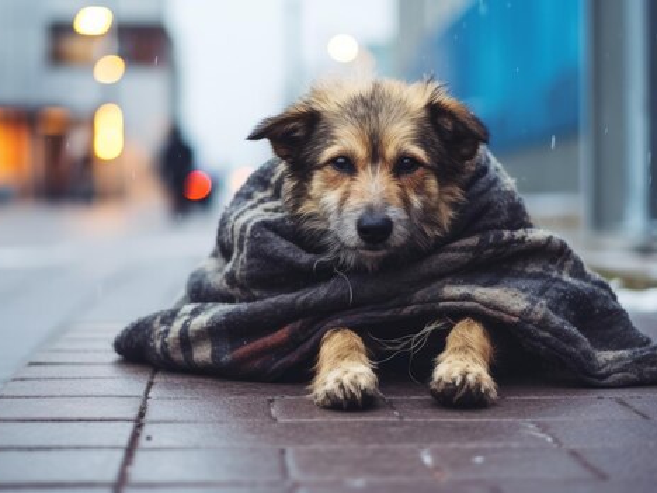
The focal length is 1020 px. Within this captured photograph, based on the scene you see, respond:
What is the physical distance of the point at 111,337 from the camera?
16.4 feet

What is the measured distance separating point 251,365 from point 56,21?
46.2m

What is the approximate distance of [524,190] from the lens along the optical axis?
26220 millimetres

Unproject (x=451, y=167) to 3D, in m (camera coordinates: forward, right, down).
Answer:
(4.04, 0.49, -0.31)

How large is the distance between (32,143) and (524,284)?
149ft

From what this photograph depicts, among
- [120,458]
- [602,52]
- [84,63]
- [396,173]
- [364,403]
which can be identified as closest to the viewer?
[120,458]

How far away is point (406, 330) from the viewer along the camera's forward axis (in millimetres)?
3849

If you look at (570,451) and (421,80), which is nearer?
(570,451)

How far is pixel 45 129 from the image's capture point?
46894mm

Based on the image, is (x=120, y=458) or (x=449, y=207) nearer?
(x=120, y=458)

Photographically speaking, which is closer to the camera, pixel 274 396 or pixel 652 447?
pixel 652 447

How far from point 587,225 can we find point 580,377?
10.1 meters

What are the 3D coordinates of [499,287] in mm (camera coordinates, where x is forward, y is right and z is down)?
(3715, 622, 148)

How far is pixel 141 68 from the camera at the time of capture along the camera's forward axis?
49.0 metres

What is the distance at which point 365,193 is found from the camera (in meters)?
3.78

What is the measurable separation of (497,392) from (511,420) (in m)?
0.43

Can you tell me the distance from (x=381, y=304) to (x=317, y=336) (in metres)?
0.26

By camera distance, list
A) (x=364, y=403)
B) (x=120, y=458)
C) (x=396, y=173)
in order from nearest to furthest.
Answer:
1. (x=120, y=458)
2. (x=364, y=403)
3. (x=396, y=173)

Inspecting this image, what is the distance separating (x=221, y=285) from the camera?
4.17 meters

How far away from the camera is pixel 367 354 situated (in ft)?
12.5

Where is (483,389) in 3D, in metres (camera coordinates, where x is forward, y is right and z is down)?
(3.29, 0.50, 0.46)

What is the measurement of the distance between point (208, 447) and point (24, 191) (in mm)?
45988

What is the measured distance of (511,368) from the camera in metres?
4.01
